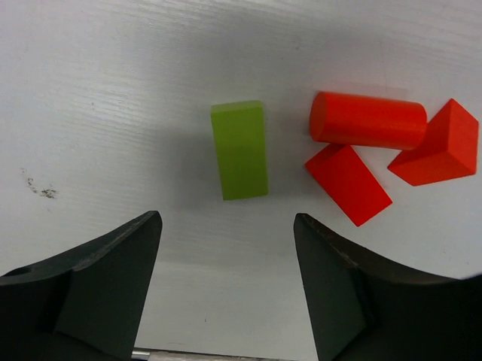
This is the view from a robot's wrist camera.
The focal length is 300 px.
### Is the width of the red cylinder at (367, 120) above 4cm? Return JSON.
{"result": false}

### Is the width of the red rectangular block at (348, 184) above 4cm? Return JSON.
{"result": false}

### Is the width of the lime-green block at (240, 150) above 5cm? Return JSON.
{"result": false}

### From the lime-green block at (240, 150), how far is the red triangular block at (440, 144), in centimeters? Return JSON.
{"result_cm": 10.1}

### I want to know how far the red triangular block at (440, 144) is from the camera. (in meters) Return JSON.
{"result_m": 0.147}

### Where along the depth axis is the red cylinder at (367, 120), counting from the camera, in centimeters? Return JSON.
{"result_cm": 13.5}

